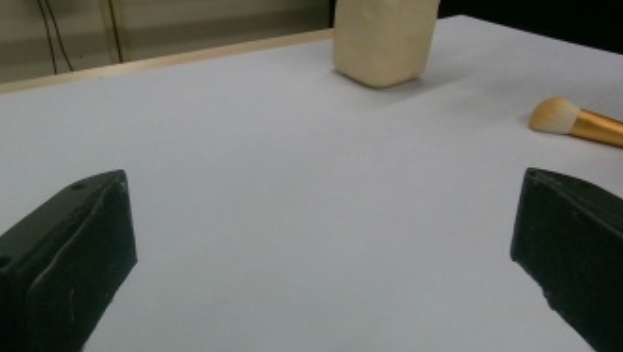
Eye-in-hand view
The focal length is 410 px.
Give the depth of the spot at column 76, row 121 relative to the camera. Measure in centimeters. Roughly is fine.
It's roughly 33cm from the lens.

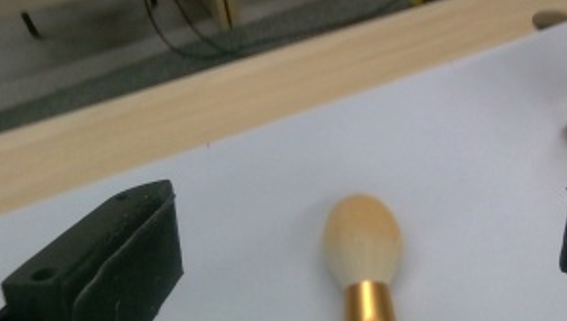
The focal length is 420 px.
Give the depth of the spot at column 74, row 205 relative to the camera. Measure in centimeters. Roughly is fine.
It's roughly 27cm from the lens.

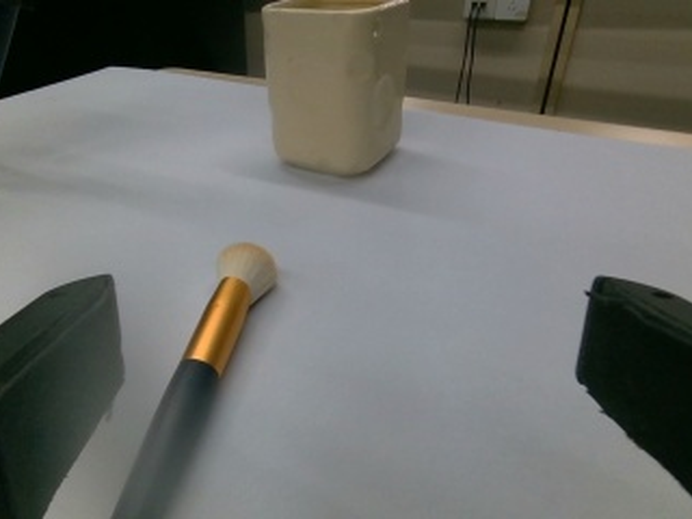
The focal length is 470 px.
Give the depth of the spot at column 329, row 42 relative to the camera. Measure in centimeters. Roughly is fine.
It's roughly 28cm from the lens.

